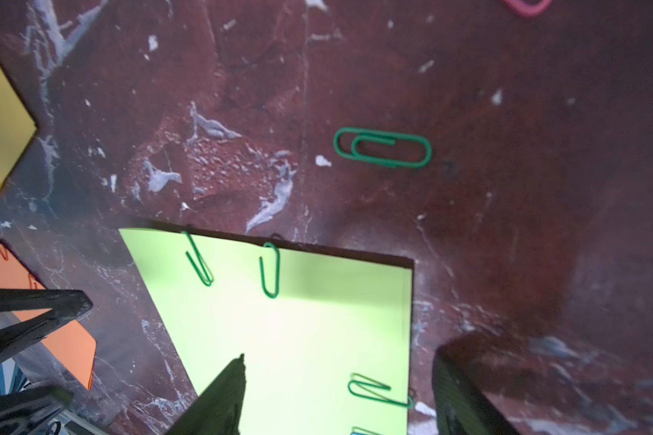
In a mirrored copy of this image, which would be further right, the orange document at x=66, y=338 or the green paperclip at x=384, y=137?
The orange document.
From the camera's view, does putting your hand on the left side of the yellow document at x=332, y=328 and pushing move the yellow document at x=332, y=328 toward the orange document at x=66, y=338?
No.
